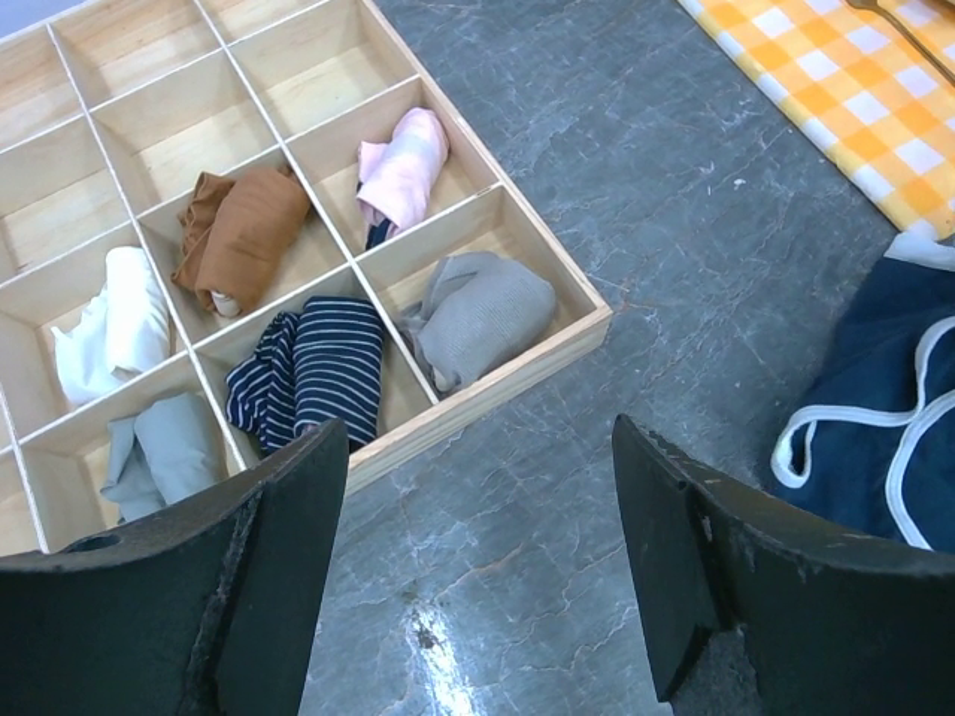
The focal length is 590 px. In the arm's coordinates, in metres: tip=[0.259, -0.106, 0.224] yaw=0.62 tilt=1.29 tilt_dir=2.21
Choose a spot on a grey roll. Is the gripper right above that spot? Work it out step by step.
Grey roll: at (478, 313)
Spot straight below the gripper: (508, 535)
Gap right in the image ≈ -0.013 m
Gap up in the image ≈ 0.111 m
Image right, in the arm's axes = (cos(yaw), sin(yaw)) = (cos(0.62), sin(0.62)) = (0.814, 0.581)
Image up, in the arm's axes = (-sin(yaw), cos(yaw)) = (-0.581, 0.814)
Move = gap right * image right + gap up * image up = -0.013 * (0.814, 0.581) + 0.111 * (-0.581, 0.814) = (-0.075, 0.083) m
New position = tip + move = (0.259, -0.106) + (-0.075, 0.083) = (0.184, -0.023) m
Length of the move = sqrt((-0.075)^2 + 0.083^2) = 0.112 m
Lined up (within 0.02 m)? 0.112 >= 0.02, so no
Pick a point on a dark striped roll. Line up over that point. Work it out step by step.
Dark striped roll: at (314, 367)
Spot straight below the gripper: (508, 535)
Gap right in the image ≈ -0.107 m
Gap up in the image ≈ 0.085 m
Image right, in the arm's axes = (cos(yaw), sin(yaw)) = (cos(0.62), sin(0.62)) = (0.814, 0.581)
Image up, in the arm's axes = (-sin(yaw), cos(yaw)) = (-0.581, 0.814)
Move = gap right * image right + gap up * image up = -0.107 * (0.814, 0.581) + 0.085 * (-0.581, 0.814) = (-0.136, 0.007) m
New position = tip + move = (0.259, -0.106) + (-0.136, 0.007) = (0.123, -0.099) m
Length of the move = sqrt((-0.136)^2 + 0.007^2) = 0.136 m
Already lined up (within 0.02 m)? 0.136 >= 0.02, so no
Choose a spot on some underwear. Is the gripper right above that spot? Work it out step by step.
Underwear: at (875, 402)
Spot straight below the gripper: (508, 535)
Gap right in the image ≈ 0.212 m
Gap up in the image ≈ 0.068 m
Image right, in the arm's axes = (cos(yaw), sin(yaw)) = (cos(0.62), sin(0.62)) = (0.814, 0.581)
Image up, in the arm's axes = (-sin(yaw), cos(yaw)) = (-0.581, 0.814)
Move = gap right * image right + gap up * image up = 0.212 * (0.814, 0.581) + 0.068 * (-0.581, 0.814) = (0.133, 0.179) m
New position = tip + move = (0.259, -0.106) + (0.133, 0.179) = (0.392, 0.073) m
Length of the move = sqrt(0.133^2 + 0.179^2) = 0.223 m
Lined up (within 0.02 m)? 0.223 >= 0.02, so no
